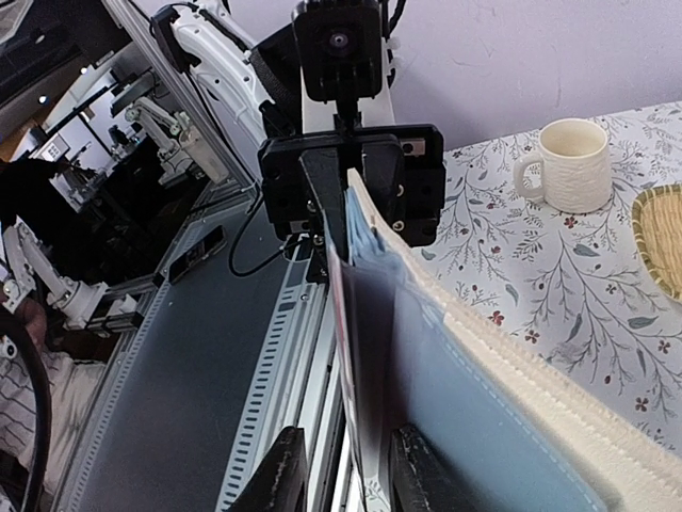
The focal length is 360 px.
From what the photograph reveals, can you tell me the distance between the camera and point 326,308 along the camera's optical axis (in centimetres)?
48.2

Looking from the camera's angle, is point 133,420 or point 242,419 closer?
point 242,419

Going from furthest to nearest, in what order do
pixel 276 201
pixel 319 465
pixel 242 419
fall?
pixel 242 419 → pixel 319 465 → pixel 276 201

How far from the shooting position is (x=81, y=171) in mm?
2763

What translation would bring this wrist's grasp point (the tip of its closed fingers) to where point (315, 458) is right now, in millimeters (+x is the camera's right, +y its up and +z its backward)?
(-29, -162, -247)

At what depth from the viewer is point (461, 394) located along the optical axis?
6.4 centimetres

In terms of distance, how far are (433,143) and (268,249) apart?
49.3 centimetres

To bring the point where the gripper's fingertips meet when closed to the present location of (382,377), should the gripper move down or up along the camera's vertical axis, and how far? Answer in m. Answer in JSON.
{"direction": "up", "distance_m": 0.018}

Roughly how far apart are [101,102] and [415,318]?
4.333m

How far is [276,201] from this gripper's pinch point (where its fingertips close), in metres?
0.132

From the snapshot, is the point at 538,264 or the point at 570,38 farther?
the point at 570,38

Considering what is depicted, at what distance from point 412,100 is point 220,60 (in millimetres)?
396

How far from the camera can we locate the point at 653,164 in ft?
1.209

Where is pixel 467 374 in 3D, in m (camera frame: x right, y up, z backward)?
(0.023, -0.022, -0.061)

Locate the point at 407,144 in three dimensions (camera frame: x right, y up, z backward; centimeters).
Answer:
(3.5, 5.9, -18.8)

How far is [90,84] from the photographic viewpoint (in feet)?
11.296

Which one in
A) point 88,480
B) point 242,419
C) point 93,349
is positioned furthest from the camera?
point 93,349

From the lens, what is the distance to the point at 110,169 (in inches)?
119.91

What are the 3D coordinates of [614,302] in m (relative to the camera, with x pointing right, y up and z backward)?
(0.277, -0.049, -0.297)

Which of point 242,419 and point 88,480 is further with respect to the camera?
point 88,480

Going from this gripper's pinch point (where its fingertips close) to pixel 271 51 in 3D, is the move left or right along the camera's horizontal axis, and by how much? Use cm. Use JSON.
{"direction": "left", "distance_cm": 5.2}

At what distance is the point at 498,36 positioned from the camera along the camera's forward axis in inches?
19.41

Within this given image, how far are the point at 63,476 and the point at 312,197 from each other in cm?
77.6

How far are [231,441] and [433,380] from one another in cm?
41.2

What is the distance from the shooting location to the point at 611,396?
9.61 inches

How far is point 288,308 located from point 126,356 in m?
0.411

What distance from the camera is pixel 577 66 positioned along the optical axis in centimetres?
48.9
